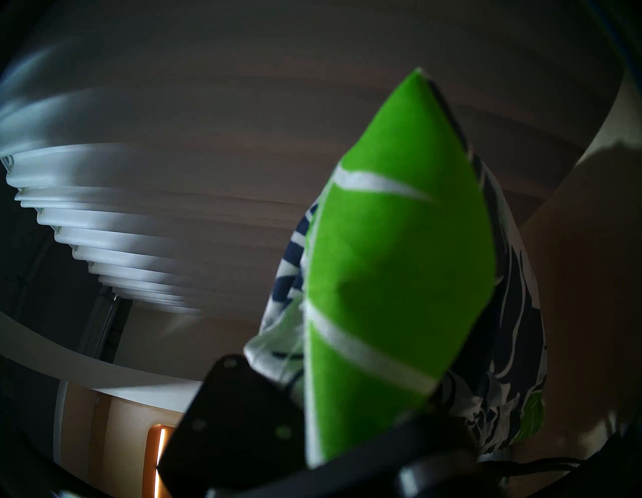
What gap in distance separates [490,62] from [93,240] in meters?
2.091

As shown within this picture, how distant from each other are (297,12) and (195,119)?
0.450m

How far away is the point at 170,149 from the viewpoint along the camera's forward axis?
0.834 m

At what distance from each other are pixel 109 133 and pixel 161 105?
29.3 cm

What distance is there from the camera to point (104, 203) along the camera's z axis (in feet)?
3.449

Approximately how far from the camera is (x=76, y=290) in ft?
6.026

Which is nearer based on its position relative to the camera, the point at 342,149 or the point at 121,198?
the point at 342,149

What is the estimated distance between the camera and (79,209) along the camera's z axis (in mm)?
1095

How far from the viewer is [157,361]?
217.6 cm

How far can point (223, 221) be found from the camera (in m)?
1.123

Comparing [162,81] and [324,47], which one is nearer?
[324,47]

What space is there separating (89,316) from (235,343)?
4.802 feet

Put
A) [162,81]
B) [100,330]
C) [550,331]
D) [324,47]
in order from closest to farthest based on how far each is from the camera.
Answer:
[550,331] < [324,47] < [162,81] < [100,330]

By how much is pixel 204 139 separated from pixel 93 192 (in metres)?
0.730

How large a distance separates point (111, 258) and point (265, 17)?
1.771 m

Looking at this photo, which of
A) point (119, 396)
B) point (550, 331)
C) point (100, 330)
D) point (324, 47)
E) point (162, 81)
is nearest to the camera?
point (550, 331)

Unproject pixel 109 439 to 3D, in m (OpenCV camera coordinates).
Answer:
(-1.712, 1.577, 1.468)

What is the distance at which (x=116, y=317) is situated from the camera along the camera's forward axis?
2316 mm

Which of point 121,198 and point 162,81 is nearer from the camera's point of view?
point 162,81

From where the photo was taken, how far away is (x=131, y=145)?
32.28 inches

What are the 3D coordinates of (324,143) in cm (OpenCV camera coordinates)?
(2.2, -33.9, 78.3)

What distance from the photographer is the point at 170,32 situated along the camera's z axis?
505 mm

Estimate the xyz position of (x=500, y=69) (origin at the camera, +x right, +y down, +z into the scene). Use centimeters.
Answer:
(48.5, -47.2, 52.1)
